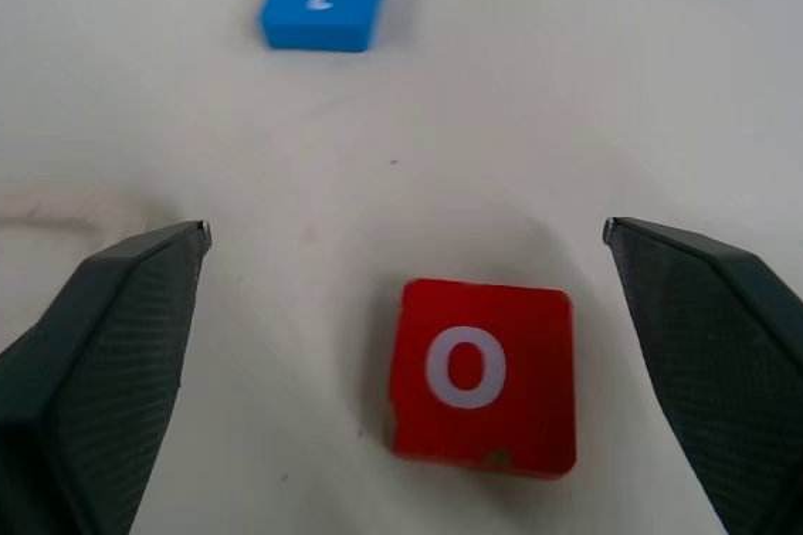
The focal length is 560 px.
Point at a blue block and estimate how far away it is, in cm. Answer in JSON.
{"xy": [322, 2], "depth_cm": 16.2}
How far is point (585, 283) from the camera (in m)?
0.114
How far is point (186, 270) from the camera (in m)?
0.093
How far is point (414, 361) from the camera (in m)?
0.101
